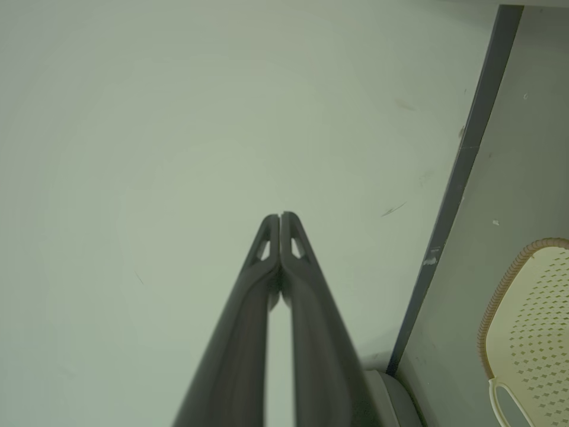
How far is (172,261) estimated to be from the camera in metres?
0.679

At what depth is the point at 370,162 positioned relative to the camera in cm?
63.9

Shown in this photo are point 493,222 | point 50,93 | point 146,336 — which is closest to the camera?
point 50,93

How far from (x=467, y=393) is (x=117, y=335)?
916mm

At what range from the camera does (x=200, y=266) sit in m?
0.697

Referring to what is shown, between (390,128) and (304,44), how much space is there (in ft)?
0.795

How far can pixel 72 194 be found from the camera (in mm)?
546

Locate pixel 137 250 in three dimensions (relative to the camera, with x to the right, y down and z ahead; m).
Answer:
(-0.337, 0.084, 0.653)

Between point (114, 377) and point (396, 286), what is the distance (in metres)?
0.845

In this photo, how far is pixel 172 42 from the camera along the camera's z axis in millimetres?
427

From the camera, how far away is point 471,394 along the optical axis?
0.741m

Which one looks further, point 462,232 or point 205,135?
point 462,232

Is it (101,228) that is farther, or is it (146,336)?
(146,336)

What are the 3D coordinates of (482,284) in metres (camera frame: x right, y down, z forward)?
(0.427, 0.154, 0.656)

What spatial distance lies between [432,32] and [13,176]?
774 millimetres

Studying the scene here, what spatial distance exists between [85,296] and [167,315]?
202mm

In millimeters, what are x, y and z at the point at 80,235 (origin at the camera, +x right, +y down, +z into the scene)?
(-438, 48, 603)

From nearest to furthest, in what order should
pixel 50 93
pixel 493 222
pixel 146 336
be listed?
pixel 50 93
pixel 493 222
pixel 146 336

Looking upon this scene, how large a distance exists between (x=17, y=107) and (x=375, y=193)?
2.300ft

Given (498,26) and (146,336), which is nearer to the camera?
(498,26)

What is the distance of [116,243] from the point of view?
25.02 inches

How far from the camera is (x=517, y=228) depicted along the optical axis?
548 mm

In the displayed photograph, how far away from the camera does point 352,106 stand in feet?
1.801
